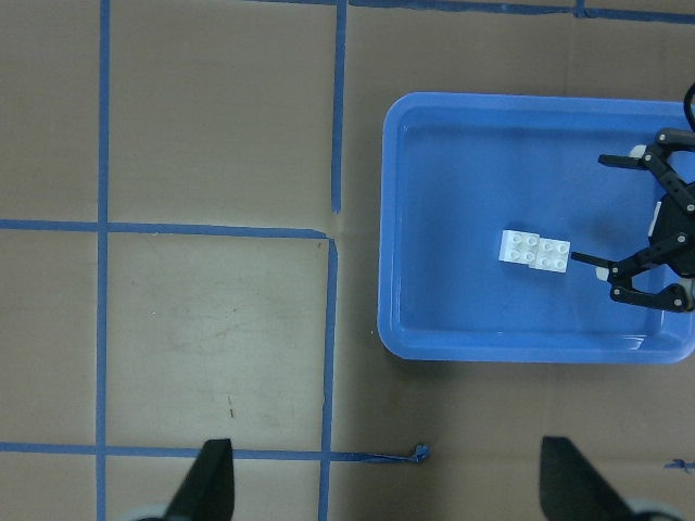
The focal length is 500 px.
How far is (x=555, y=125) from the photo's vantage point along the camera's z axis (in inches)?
20.76

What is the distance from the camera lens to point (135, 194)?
0.527 meters

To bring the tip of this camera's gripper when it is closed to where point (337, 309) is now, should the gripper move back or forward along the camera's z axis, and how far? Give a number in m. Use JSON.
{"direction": "forward", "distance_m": 0.378}

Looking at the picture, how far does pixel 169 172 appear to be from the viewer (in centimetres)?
52.6

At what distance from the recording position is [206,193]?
1.733 ft

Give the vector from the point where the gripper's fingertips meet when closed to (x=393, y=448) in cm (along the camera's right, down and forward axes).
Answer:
(3.5, 14.5, 38.8)

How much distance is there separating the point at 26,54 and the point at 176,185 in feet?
0.662

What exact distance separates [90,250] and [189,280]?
0.353 feet

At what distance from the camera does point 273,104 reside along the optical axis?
1.720 feet

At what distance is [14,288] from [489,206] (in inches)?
20.03

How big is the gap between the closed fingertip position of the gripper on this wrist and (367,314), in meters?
0.379

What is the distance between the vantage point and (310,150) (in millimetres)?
528

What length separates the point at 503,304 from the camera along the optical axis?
21.29 inches

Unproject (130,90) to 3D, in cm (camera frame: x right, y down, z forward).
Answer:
(-22.7, -17.8, 52.0)

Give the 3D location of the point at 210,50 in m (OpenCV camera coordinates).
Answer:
(-0.145, -0.219, 0.519)

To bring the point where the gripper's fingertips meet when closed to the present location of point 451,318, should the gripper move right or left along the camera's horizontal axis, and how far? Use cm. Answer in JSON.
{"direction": "right", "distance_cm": 9.6}

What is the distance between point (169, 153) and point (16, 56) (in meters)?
0.184

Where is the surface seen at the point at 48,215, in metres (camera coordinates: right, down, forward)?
(-0.316, -0.049, 0.526)

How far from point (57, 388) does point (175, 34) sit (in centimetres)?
39.3

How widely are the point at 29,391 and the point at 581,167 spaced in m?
0.634

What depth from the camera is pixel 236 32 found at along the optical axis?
1.703 feet

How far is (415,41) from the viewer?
0.523 m
